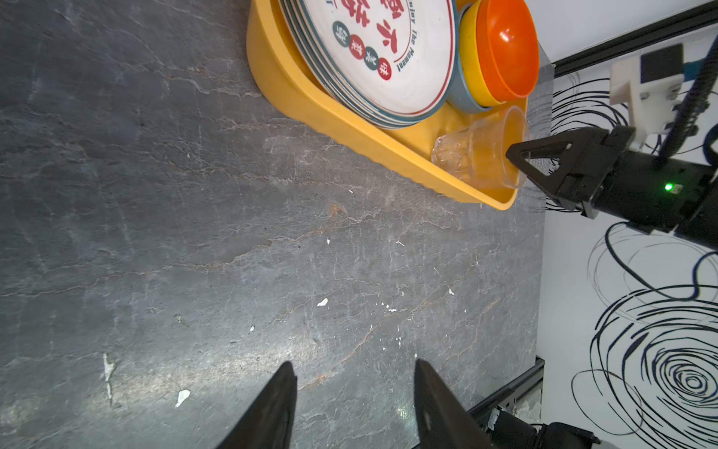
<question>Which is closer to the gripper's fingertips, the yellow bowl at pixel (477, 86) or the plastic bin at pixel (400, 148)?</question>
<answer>plastic bin</answer>
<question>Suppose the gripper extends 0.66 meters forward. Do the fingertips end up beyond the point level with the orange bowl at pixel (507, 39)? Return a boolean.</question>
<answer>True</answer>
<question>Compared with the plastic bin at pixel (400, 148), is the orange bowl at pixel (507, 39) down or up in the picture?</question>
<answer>up</answer>
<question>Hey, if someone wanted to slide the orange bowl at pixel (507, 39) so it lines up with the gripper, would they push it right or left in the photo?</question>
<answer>left</answer>
